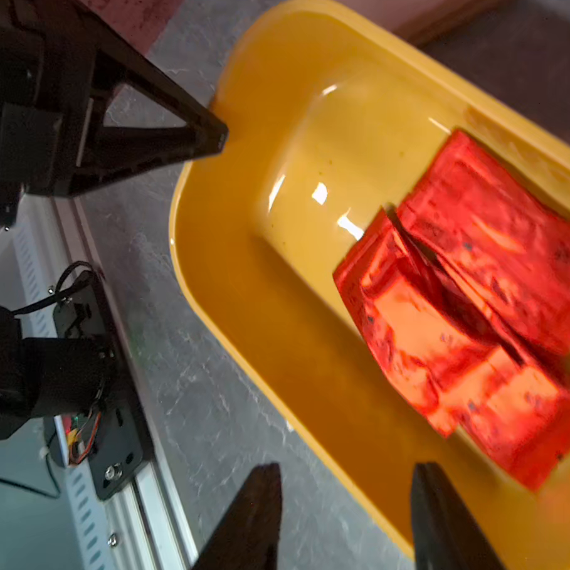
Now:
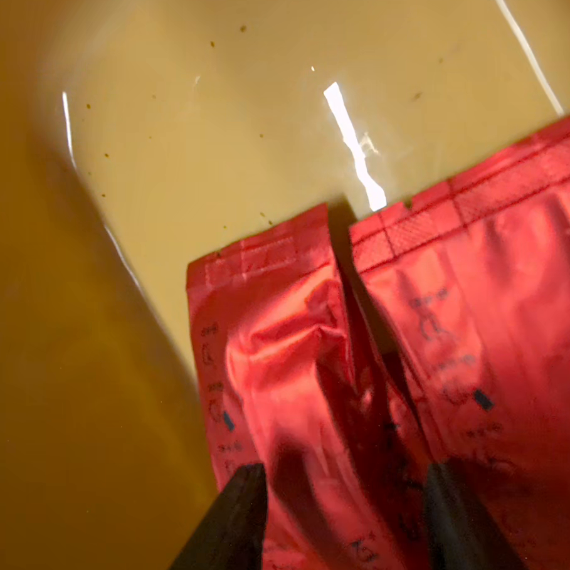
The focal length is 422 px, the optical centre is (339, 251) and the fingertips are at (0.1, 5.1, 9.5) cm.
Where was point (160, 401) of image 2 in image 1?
[320, 338]
